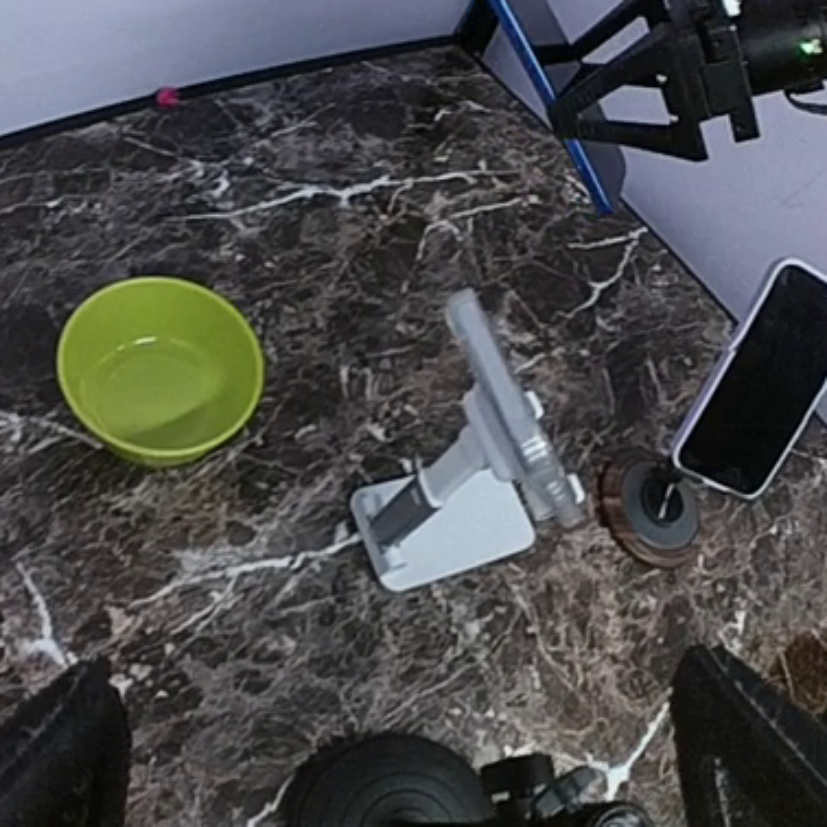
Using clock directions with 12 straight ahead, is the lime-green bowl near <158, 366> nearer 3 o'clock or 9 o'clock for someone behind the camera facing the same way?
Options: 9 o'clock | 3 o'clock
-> 9 o'clock
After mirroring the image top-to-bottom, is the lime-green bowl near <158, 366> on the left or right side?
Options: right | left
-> left
